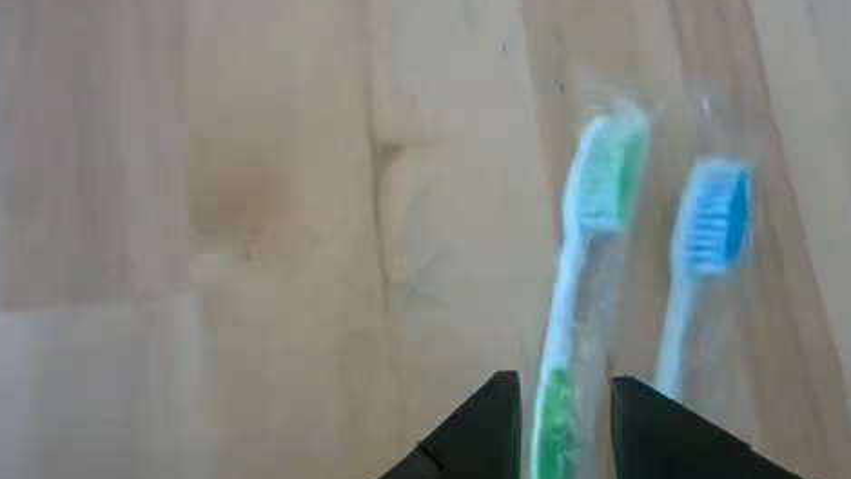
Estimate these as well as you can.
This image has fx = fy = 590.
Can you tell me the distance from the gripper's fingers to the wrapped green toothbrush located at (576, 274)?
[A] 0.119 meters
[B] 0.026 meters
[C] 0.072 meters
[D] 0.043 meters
D

